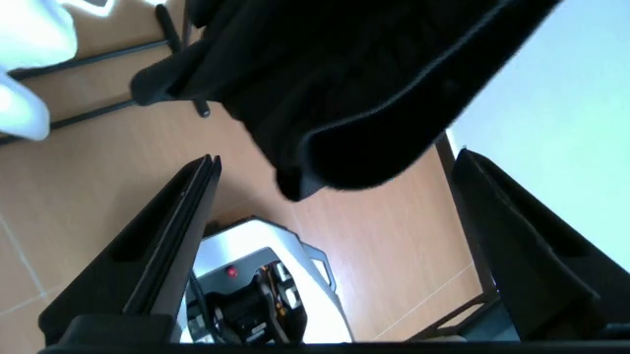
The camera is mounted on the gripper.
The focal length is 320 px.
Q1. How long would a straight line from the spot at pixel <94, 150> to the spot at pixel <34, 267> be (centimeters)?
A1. approx. 39.7 cm

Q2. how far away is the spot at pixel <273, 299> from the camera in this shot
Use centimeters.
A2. approx. 102.0 cm

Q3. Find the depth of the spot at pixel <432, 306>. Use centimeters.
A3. approx. 157.8 cm

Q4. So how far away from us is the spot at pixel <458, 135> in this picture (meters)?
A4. approx. 1.535 m

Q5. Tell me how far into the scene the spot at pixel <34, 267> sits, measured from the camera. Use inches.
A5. approx. 38.8 in

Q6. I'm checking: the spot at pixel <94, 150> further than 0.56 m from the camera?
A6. yes

